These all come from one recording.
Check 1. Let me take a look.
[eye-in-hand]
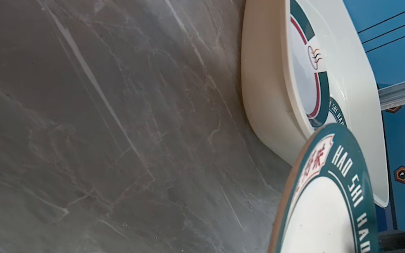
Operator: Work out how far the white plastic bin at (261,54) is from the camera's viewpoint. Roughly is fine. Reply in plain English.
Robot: From where the picture was taken, the white plastic bin at (261,54) is about 332 mm away.
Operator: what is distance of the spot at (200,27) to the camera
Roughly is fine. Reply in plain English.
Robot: The z-distance from the camera to the spot at (200,27) is 346 mm.
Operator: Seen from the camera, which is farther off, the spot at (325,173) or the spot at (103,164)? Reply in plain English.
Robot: Of the spot at (325,173) and the spot at (103,164), the one farther from the camera is the spot at (103,164).
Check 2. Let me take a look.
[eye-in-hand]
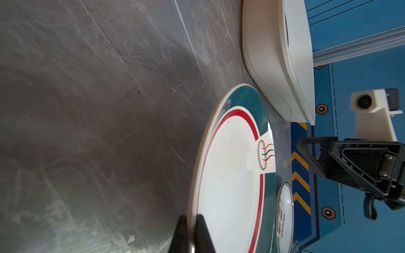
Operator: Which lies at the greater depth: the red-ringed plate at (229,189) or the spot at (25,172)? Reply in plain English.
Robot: For the red-ringed plate at (229,189) versus the spot at (25,172), the deeper object is the red-ringed plate at (229,189).
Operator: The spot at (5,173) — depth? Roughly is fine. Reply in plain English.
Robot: The spot at (5,173) sits 90 mm from the camera.
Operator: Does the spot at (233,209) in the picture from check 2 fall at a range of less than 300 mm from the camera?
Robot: Yes.
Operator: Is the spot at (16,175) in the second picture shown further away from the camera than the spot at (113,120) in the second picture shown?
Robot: No.
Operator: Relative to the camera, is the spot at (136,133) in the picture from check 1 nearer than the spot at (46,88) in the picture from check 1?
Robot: No.
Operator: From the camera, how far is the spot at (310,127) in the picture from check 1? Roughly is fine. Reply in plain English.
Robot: Measured from the camera, the spot at (310,127) in the picture from check 1 is 291 mm away.
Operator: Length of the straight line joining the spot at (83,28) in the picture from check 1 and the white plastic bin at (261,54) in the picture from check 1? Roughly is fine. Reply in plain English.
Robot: Measured in 3D, the distance from the spot at (83,28) in the picture from check 1 to the white plastic bin at (261,54) in the picture from check 1 is 179 mm.
